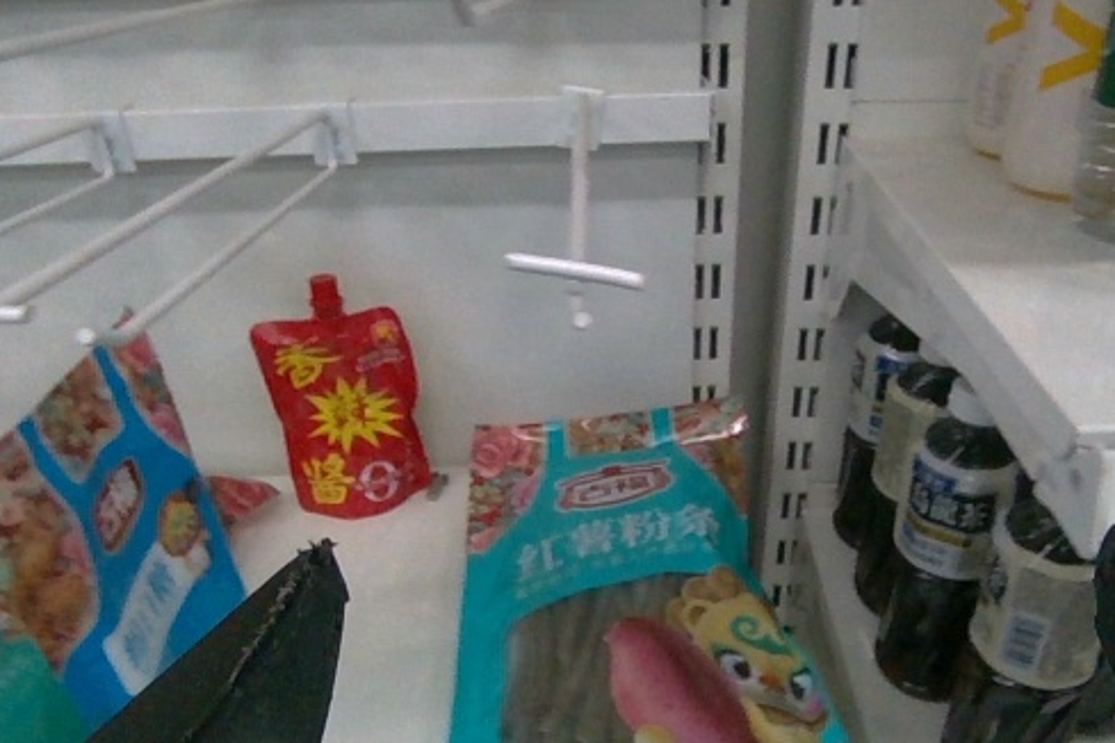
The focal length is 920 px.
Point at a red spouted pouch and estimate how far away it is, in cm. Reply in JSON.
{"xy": [340, 374], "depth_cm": 59.5}
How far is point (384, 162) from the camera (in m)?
0.571
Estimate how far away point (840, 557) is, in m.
0.675
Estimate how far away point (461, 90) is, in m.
0.549
